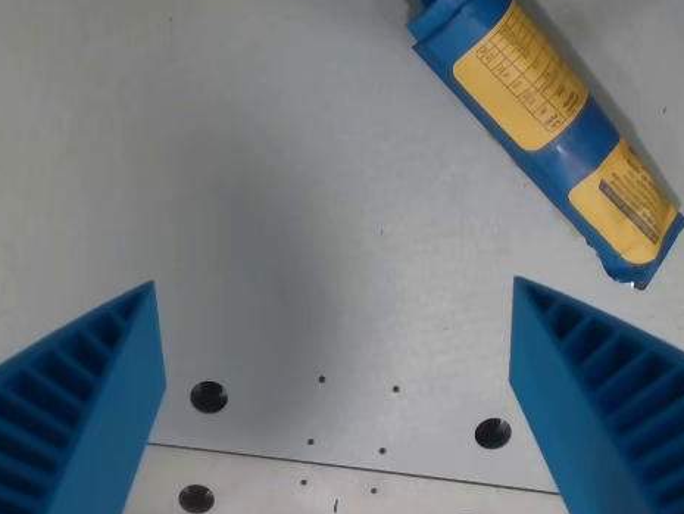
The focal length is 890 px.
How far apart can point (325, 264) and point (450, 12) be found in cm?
12.4

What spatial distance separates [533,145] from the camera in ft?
1.154

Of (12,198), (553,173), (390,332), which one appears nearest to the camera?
(553,173)

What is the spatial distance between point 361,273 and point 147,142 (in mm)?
109

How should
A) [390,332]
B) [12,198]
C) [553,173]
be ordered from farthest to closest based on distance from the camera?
1. [390,332]
2. [12,198]
3. [553,173]

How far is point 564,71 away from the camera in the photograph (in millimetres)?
345

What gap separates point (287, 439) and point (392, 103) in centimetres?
17.3

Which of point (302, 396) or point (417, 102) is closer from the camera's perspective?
point (417, 102)

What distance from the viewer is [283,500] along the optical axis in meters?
0.446

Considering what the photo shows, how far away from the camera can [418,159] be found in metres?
0.382

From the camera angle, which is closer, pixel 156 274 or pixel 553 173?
pixel 553 173

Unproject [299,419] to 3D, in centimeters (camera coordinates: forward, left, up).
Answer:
(43.1, 2.1, -7.9)

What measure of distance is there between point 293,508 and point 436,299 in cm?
13.4

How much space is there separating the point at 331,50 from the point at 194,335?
0.476ft

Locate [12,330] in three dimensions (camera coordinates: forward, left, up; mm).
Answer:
(412, 152, -34)

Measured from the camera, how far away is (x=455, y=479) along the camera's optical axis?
444 millimetres

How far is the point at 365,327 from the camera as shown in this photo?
0.413m

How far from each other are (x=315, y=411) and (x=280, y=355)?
0.114 ft

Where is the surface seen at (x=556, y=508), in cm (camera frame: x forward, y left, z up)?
(44.7, -10.9, -12.8)

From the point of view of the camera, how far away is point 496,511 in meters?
0.448

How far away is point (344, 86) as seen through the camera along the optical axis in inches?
14.54

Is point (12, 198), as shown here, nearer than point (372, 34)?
No

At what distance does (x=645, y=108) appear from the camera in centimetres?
37.3
